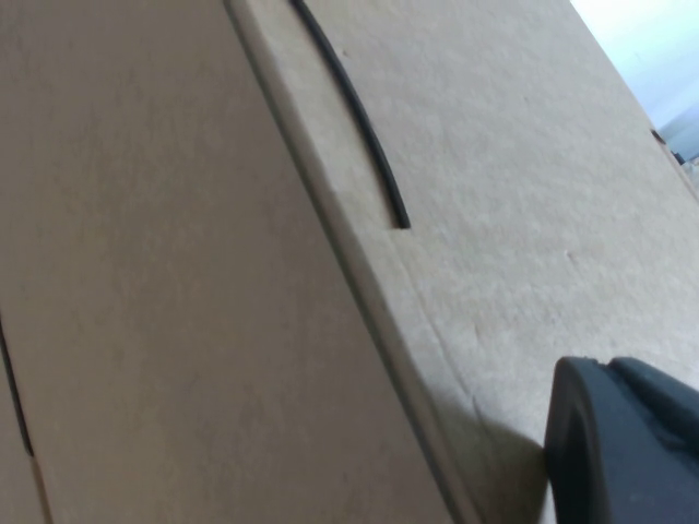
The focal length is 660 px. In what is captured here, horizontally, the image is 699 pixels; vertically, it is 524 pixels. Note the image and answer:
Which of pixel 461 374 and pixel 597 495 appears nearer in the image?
pixel 597 495

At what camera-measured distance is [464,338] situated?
114 mm

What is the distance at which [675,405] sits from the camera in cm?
9.4

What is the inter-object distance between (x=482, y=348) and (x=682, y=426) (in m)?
0.03

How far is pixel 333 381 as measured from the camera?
0.11 metres

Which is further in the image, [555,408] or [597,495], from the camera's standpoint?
[555,408]

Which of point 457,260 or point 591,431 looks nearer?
point 591,431

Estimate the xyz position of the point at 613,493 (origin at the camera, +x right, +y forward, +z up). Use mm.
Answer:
(31, 76, -25)

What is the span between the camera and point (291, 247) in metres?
0.11

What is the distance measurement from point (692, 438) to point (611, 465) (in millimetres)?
15

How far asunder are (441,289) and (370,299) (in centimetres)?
1.8

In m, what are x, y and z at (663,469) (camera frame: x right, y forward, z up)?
(0.039, 0.082, -0.024)

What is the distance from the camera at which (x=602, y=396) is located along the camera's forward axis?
9.9cm

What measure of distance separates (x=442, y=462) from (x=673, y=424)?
32mm

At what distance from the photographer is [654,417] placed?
0.310ft

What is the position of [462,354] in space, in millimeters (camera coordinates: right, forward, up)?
(20, 111, -14)

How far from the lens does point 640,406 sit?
9.7 cm

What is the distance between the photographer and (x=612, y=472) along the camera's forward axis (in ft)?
0.26

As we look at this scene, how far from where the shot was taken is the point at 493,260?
0.444ft

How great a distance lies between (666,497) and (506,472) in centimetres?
2.9

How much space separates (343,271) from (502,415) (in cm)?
3.5
